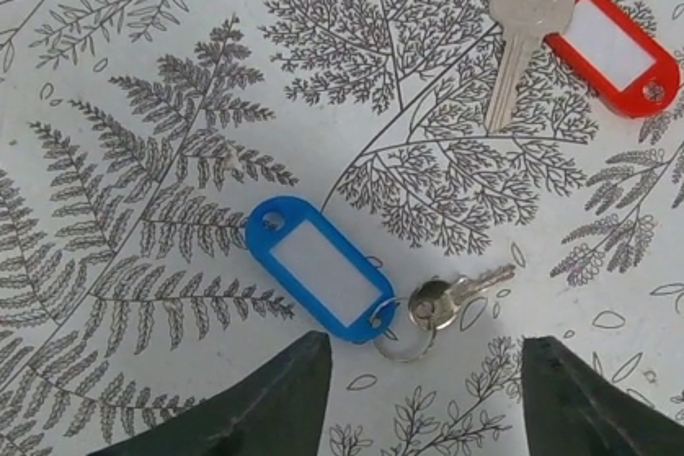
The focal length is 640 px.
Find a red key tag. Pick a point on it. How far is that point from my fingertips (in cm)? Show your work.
Where the fingertips would meet: at (421, 348), depth ≈ 14.9 cm
Red key tag: at (609, 51), depth ≈ 18.8 cm
Ahead = object depth − fingertip depth = 18.8 − 14.9 = 3.9 cm
Right of the fingertips ≈ 5.5 cm
Down from the fingertips ≈ -8.3 cm
Straight-line distance = √(ahead² + right² + down²) = √(3.9² + 5.5² + (-8.3)²) = 10.7 cm
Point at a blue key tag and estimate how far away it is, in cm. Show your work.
Location: (291, 239)
Edge pixels: (259, 206), (383, 331)
Span in the image = √((383 − 259)² + (331 − 206)²) = 176 px
Real span ≈ 4.9 cm
Distance = focal length × real span ÷ span in the image = 640 × 4.9 ÷ 176 = 17.8 cm
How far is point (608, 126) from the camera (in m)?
0.19
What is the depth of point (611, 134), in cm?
18.8
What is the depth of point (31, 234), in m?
0.18
